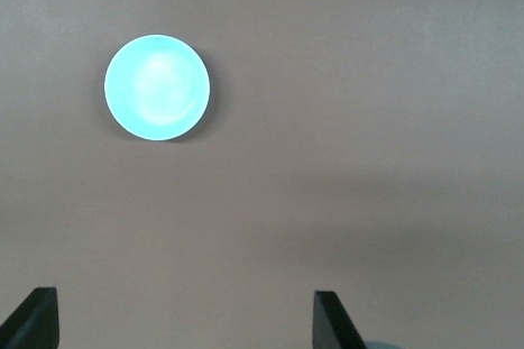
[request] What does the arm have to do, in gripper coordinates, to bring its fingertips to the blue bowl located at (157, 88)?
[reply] Left by 2.3 inches, then up by 3.2 inches, then forward by 15.0 inches
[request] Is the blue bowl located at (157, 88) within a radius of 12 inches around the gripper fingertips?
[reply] Nope
